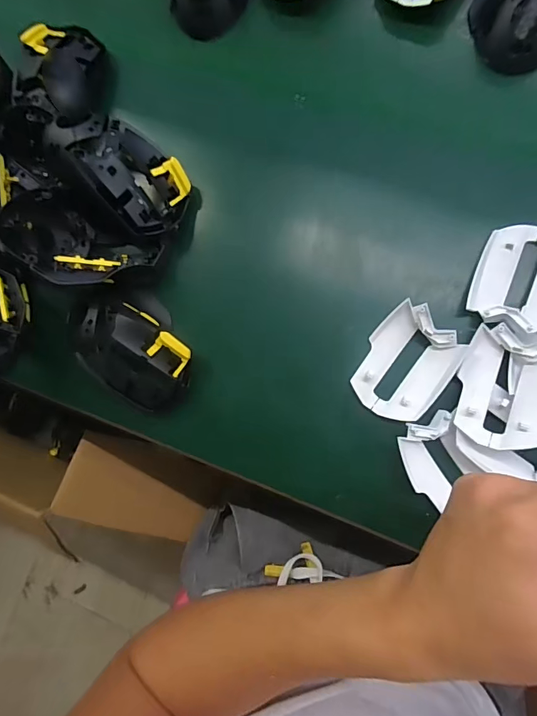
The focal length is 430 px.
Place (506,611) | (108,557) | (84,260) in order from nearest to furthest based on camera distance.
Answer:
1. (506,611)
2. (84,260)
3. (108,557)

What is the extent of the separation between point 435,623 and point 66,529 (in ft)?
3.22

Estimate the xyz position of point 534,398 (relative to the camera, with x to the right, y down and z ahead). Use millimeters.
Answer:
(175, 27, 280)

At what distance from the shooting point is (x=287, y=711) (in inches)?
11.42

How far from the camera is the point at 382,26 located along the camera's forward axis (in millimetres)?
350

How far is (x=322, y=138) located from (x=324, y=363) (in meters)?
0.19

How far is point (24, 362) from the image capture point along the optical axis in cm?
35.3

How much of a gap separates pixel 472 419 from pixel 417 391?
40 millimetres

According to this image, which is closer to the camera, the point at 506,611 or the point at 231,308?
the point at 506,611

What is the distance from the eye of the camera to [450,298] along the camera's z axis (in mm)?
313

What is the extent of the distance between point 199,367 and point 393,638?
21.6 centimetres

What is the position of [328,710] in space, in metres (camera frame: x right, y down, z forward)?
(0.041, 0.240, 0.290)

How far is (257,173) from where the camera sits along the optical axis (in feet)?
1.16

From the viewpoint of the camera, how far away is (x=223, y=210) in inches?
13.82

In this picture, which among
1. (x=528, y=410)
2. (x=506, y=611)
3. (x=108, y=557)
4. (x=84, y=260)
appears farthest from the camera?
(x=108, y=557)

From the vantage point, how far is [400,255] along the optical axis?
0.33 metres

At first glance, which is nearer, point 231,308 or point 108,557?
point 231,308

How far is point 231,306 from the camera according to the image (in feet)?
1.14

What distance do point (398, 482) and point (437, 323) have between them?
11.7cm

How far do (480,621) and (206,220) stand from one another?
1.033 feet

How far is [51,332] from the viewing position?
364mm

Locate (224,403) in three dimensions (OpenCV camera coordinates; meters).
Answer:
(-0.035, 0.036, 0.339)

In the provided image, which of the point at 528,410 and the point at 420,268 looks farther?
the point at 420,268
